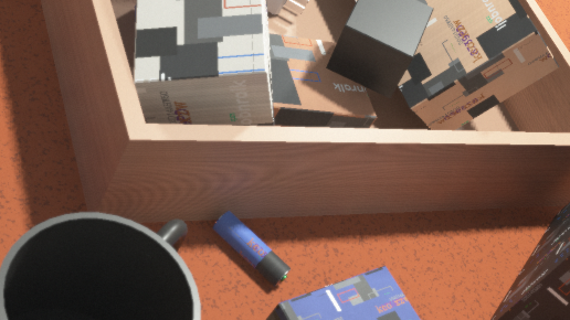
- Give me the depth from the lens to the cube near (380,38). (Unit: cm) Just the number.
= 57.0
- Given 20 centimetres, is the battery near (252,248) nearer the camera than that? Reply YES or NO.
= NO.
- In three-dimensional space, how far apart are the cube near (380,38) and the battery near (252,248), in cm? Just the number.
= 16.4
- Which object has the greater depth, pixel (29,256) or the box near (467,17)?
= box near (467,17)
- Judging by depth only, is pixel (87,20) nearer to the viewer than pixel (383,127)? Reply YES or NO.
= YES.
